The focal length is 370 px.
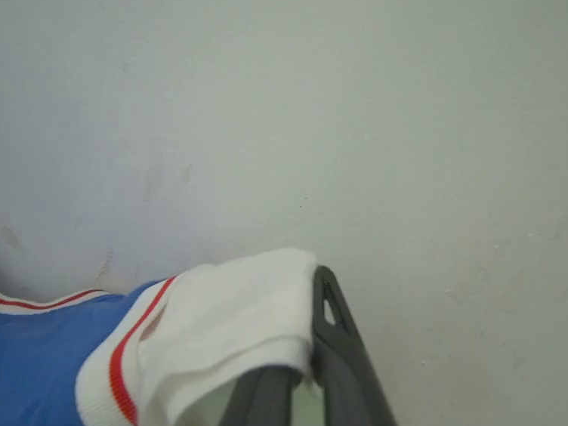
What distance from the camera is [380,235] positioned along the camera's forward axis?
0.215m

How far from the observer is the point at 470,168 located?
195 mm

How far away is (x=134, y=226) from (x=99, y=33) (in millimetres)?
106

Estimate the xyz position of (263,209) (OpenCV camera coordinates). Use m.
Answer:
(-0.011, -0.002, 0.219)

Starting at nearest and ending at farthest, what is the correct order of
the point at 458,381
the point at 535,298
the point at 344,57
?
the point at 344,57 < the point at 535,298 < the point at 458,381

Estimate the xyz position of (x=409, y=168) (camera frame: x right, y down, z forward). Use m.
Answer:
(0.069, -0.024, 0.200)

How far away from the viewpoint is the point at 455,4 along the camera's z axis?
0.168m

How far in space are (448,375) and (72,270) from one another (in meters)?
0.263

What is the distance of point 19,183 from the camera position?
0.235 meters

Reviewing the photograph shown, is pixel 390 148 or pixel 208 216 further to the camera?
pixel 208 216

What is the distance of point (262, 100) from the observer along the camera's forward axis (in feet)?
0.653

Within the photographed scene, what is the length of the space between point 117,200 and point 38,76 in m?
0.077

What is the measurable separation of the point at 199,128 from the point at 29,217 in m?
0.129

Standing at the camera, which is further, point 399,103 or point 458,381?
point 458,381

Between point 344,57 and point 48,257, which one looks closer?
point 344,57

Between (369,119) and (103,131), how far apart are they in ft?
0.483

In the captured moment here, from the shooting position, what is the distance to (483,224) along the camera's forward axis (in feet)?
0.671

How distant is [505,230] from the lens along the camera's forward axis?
0.669ft

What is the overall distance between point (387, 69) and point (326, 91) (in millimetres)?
32

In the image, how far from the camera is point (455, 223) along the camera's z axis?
0.206 meters

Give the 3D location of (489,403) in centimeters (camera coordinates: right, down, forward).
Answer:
(14.6, 13.6, 24.8)

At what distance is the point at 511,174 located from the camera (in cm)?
19.3

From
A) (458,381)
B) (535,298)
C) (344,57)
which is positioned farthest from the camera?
(458,381)
